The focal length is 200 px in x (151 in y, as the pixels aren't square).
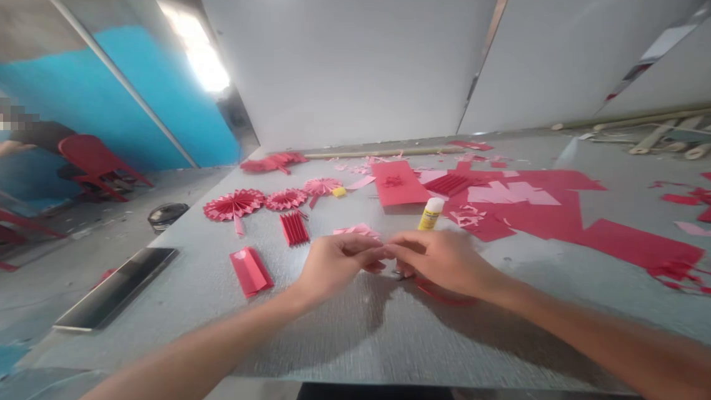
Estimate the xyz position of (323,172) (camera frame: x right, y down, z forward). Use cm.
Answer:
(-10.4, -11.6, 62.8)

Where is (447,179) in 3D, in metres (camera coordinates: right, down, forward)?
(0.227, -0.067, 0.538)

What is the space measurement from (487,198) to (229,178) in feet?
2.402

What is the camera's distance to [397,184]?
515 mm

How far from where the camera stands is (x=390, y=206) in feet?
1.456

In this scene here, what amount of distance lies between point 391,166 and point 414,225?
0.314m

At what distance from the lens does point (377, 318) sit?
0.241m

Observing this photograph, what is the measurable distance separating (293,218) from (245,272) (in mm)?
162

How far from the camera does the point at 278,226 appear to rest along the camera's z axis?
1.320 ft

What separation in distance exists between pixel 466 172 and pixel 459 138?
1.155 feet

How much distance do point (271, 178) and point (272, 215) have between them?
0.221 m

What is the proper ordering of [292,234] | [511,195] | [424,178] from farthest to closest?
1. [424,178]
2. [511,195]
3. [292,234]

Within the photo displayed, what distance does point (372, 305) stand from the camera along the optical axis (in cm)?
25.5

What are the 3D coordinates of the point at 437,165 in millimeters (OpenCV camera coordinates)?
(242, -138, 643)

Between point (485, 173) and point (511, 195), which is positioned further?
point (485, 173)

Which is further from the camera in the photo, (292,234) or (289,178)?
(289,178)

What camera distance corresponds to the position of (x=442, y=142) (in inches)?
31.86

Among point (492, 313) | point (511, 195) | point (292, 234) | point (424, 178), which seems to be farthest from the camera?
point (424, 178)

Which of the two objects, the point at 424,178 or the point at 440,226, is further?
the point at 424,178

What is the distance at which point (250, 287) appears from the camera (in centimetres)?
26.9

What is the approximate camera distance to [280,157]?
0.733m

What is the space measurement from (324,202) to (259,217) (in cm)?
16.0

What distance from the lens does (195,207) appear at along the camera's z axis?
48.6 centimetres
